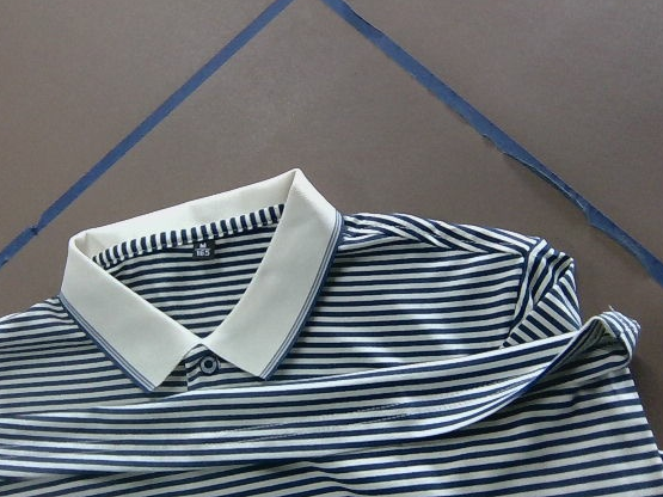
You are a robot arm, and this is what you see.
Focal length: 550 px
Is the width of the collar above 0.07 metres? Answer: yep
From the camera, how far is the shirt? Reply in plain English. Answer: The camera sees the shirt at a depth of 0.320 metres.
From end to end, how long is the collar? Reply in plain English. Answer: Physically, the collar is about 0.162 metres in length.
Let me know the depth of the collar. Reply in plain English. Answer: Measured from the camera, the collar is 0.339 metres away.
